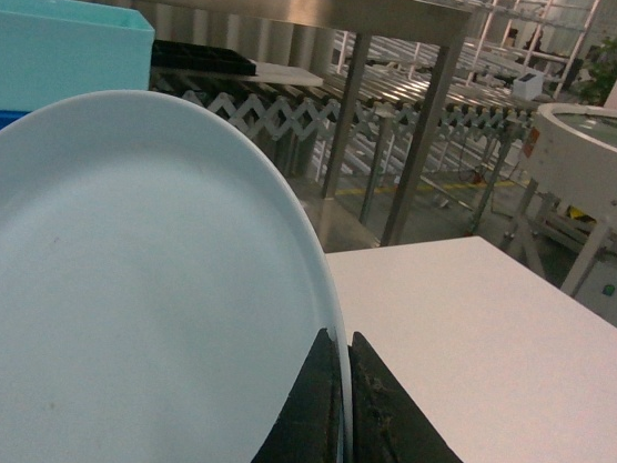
Estimate depth: the pale blue tray at x=124, y=311. Give it in centimetres.

13.4 centimeters, roughly.

Using depth, how far is the point at x=496, y=431 from the pale blue tray at x=124, y=311 (centimetres)?

~45.6 centimeters

What distance separates the point at x=607, y=220 from the camera (centimetres)?

Around 155.4 centimeters.

Please report the distance between the lens and the accordion roller conveyor at x=269, y=122. Give it in centimetres.

Depth: 156.5 centimeters.

Is it more than 30 centimeters from the camera to the point at x=401, y=369? Reply YES or NO.

YES

The point at x=182, y=366 and the point at x=74, y=272: which one is nearer to the camera?

That's the point at x=182, y=366.

